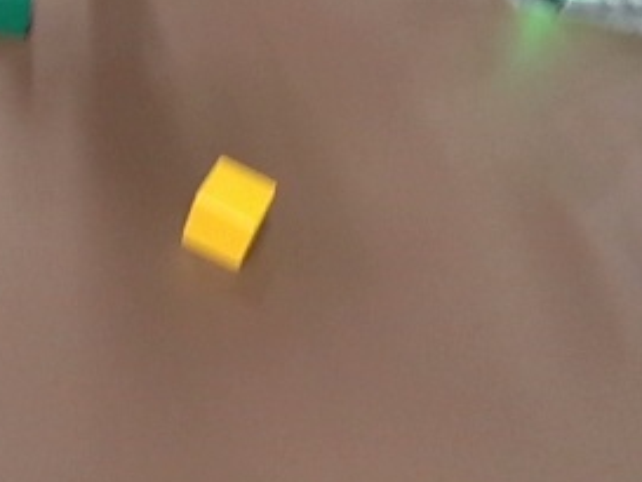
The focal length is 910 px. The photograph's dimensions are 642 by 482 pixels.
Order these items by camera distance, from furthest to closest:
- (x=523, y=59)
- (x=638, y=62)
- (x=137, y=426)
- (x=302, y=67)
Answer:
(x=638, y=62) > (x=523, y=59) > (x=302, y=67) > (x=137, y=426)

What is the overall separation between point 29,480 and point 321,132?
16.41 inches

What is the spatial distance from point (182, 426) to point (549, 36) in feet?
2.286

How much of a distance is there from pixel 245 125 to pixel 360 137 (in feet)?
0.366

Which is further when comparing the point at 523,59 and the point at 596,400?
the point at 523,59

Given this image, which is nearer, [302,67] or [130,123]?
[130,123]

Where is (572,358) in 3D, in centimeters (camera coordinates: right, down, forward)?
(19.8, 9.2, 75.2)

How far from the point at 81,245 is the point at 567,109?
56.4 centimetres

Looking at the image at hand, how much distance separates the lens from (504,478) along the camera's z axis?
2.152 feet

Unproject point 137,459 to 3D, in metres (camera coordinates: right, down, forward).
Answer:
(-0.116, 0.136, 0.572)

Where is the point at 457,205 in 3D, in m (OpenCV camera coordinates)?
(0.120, -0.033, 0.829)

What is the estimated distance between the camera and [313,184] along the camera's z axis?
0.783 meters

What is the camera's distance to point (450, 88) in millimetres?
944

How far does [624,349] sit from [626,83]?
15.71 inches

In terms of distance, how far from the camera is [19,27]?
2.534 ft

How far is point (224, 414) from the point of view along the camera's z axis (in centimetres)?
61.3

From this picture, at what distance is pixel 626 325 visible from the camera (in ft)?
2.625

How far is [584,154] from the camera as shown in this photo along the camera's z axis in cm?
94.4

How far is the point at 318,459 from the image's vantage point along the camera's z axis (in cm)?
61.6

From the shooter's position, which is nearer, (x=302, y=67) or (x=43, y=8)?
(x=43, y=8)

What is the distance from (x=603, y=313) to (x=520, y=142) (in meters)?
0.205

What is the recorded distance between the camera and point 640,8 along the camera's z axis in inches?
47.06

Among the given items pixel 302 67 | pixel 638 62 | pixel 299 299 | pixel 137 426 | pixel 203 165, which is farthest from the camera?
pixel 638 62
